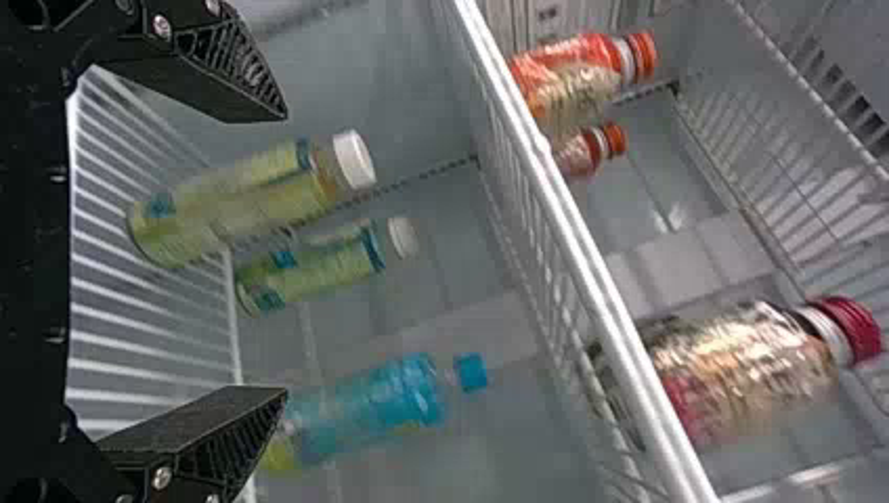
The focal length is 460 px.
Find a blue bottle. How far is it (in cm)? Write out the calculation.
Pixel: (386, 403)
Edges: (359, 374), (382, 441)
Size in pixels = √((382 - 359)² + (441 - 374)²) = 71 px
Actual size ≈ 5.8 cm
Distance = focal length · actual size / size in pixels = 460 · 5.8 / 71 = 37.6 cm
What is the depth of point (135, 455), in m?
0.105
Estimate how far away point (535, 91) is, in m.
0.331
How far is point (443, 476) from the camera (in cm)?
51.6
